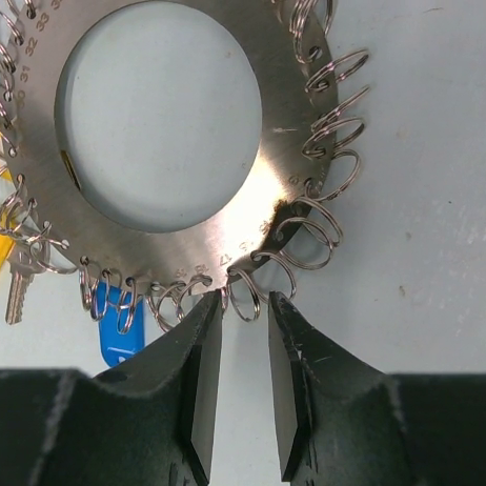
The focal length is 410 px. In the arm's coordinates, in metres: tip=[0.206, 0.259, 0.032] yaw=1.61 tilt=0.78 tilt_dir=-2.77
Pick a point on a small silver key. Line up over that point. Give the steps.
Small silver key: at (24, 267)
Spot straight below the gripper: (256, 291)
Error right in the image ≈ -0.118 m
Error up in the image ≈ 0.004 m
Image right, in the arm's axes = (cos(yaw), sin(yaw)) = (cos(1.61), sin(1.61)) = (-0.039, 0.999)
Image up, in the arm's axes = (-sin(yaw), cos(yaw)) = (-0.999, -0.039)
Move = error right × image right + error up × image up = -0.118 × (-0.039, 0.999) + 0.004 × (-0.999, -0.039) = (0.001, -0.118) m
New position = tip + move = (0.206, 0.259) + (0.001, -0.118) = (0.207, 0.141) m
Length of the move = √(0.001² + (-0.118)²) = 0.118 m
Lined up to begin with (within 0.02 m)? 0.118 ≥ 0.02, so no
